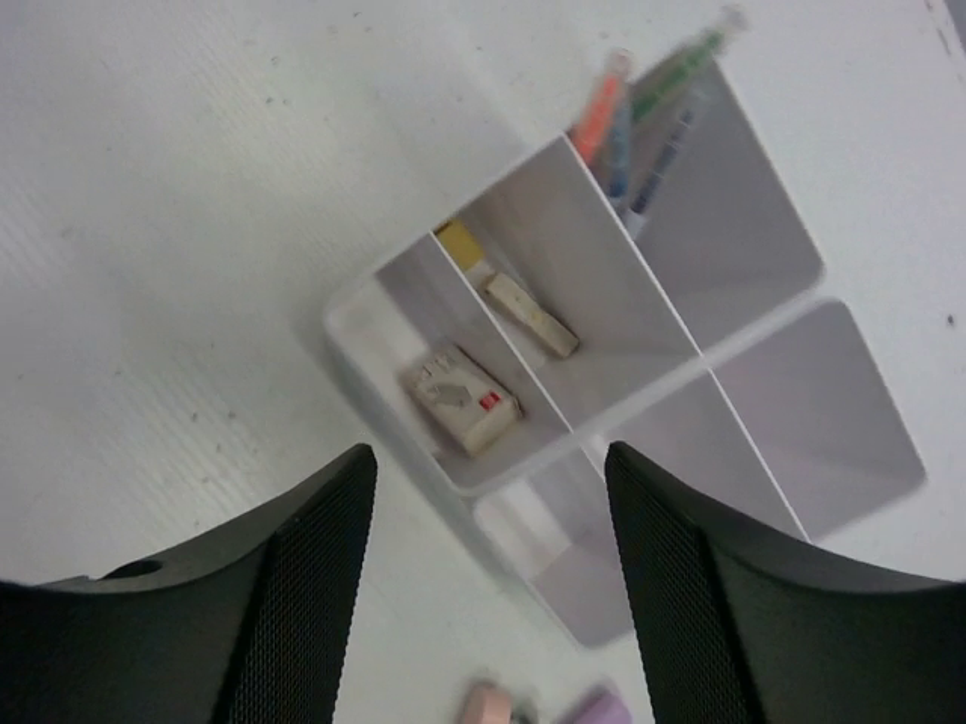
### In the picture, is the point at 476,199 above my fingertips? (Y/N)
Y.

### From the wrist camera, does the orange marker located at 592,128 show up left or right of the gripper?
Right, I think.

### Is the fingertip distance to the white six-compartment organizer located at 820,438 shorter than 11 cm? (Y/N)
N

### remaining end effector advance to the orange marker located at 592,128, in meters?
0.097 m along the approach axis.

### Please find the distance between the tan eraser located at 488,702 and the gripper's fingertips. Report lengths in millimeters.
It measures 217 mm.

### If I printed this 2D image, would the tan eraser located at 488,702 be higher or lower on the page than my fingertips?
The tan eraser located at 488,702 is lower in the 2D image.

